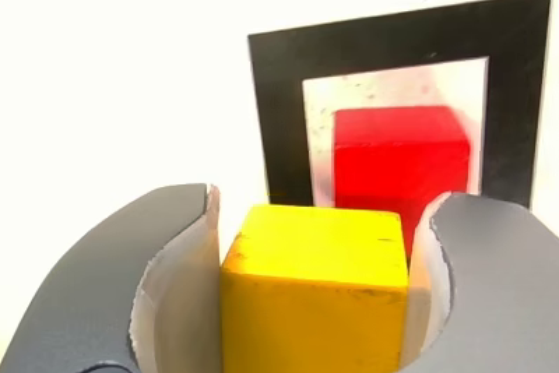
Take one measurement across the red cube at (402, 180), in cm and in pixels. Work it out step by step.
Physical span ≈ 3.8 cm
Opposite edges: (334, 180), (467, 180)
Apparent span = 467 − 334 = 133 px
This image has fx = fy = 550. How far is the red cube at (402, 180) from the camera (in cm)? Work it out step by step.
Distance = focal length × physical span / apparent span = 550 × 3.8 / 133 = 15.7 cm
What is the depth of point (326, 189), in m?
0.216
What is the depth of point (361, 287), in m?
0.110
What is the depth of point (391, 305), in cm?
10.9
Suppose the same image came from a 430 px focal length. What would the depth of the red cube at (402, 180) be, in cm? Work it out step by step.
Distance = focal length × physical span / apparent span = 430 × 3.8 / 133 = 12.3 cm
